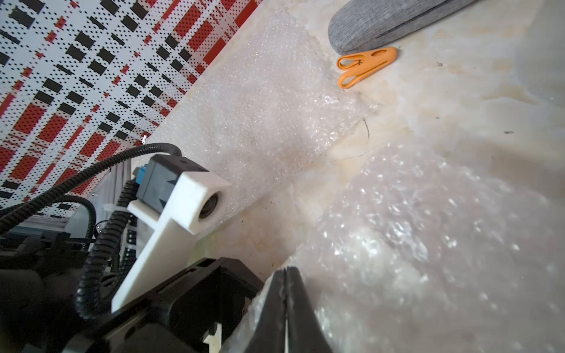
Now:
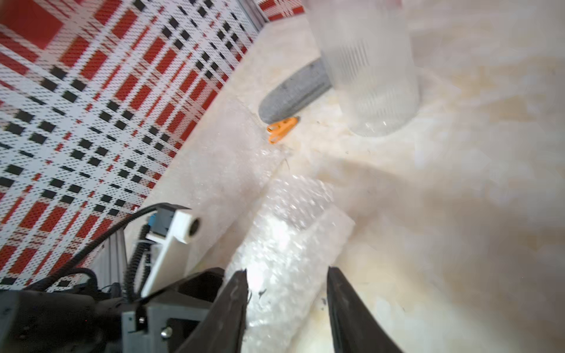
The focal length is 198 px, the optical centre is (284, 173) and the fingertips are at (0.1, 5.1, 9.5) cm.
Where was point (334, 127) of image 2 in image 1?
[478, 78]
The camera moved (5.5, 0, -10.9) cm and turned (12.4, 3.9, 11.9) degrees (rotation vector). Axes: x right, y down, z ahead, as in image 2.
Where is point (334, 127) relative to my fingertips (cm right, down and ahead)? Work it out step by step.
In image 1: (478, 78)
Lens distortion: small
Corrected for the turn = (478, 78) rotated by (-12.4, -3.9, -11.9) degrees = (422, 99)
Parallax in x = 422 - 334 = 88 px
Pixels from centre = 422 - 284 = 138 px
Depth = (focal length * move right - pixels from centre * move ahead) / parallax = (198 * 5.5 - 138 * (-10.9)) / 88 = (1089 - (-1504.2)) / 88 = 2593.2 / 88 = 29.5 cm
Right of the camera ~ 7.5 cm
Down from the camera ~ -6.4 cm
Offset = (right, down, depth) - fingertips = (7.5, -6.4, 29.5) - (0.1, 5.1, 9.5) = (7.4, -11.5, 20.0) cm
Would closing now pinch that exact spot? no
